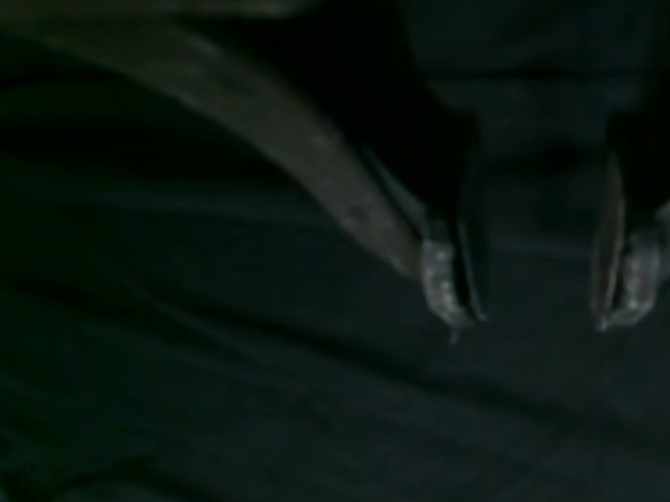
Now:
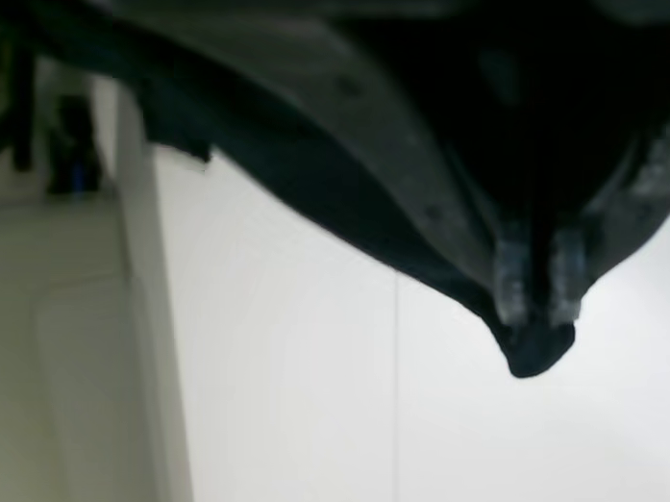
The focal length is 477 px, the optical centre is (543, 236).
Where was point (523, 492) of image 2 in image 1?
out of view
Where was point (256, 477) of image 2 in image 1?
out of view
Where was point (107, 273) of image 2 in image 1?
out of view
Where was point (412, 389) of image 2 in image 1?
out of view
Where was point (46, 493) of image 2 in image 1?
out of view
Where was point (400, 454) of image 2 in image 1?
out of view
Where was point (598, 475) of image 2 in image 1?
out of view
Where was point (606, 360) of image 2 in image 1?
out of view
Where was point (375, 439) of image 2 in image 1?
out of view
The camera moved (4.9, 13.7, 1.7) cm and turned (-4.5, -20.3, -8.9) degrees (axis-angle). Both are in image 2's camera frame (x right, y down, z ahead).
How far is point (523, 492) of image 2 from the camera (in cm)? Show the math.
Same point in image 1: out of view, so can't triangulate
Depth ≈ 24.7 cm
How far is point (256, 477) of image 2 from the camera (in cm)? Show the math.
Same point in image 1: out of view, so can't triangulate
Depth ≈ 47.9 cm
